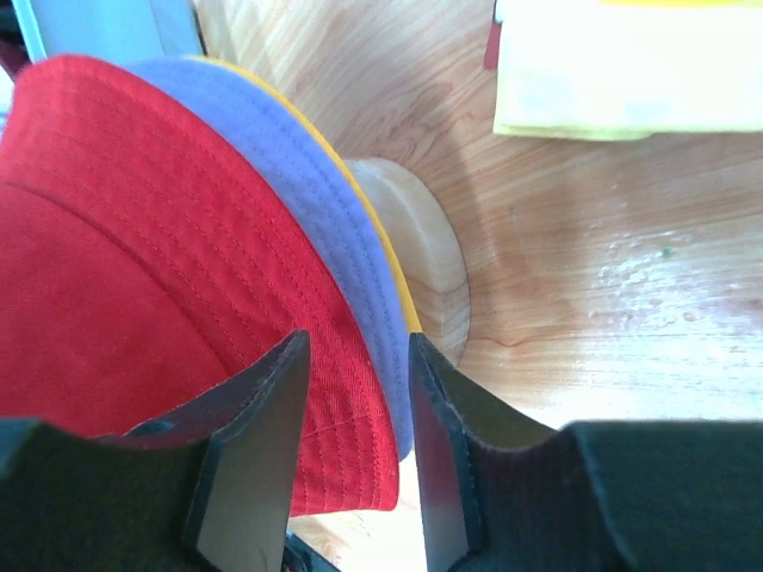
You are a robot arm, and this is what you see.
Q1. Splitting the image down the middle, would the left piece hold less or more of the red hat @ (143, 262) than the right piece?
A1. more

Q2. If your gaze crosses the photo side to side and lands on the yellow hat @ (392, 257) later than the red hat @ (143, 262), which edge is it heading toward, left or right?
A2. right

